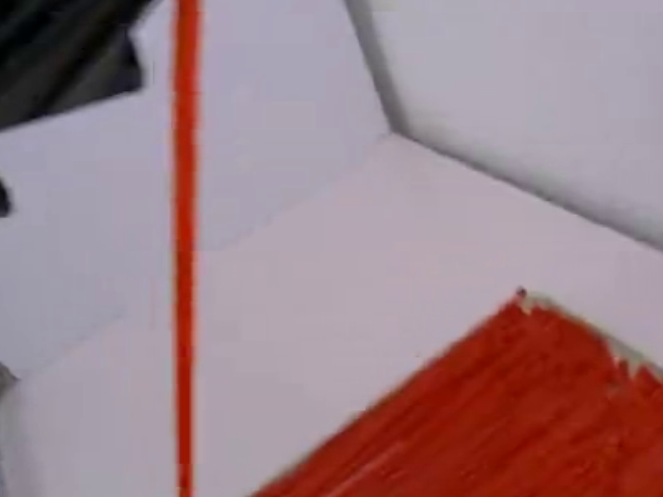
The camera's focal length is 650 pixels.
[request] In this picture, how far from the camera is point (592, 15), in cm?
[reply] The camera depth at point (592, 15) is 57.7 cm.
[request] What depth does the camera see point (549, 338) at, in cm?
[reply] Measured from the camera, point (549, 338) is 57.5 cm away.
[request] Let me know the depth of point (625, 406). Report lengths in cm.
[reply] Relative to the camera, point (625, 406) sits at a depth of 49.2 cm.
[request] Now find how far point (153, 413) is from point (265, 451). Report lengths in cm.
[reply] distance from point (265, 451) to point (153, 413) is roughly 16.2 cm
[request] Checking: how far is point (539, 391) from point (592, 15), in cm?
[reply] In the real scene, point (539, 391) and point (592, 15) are separated by 33.1 cm, point to point.
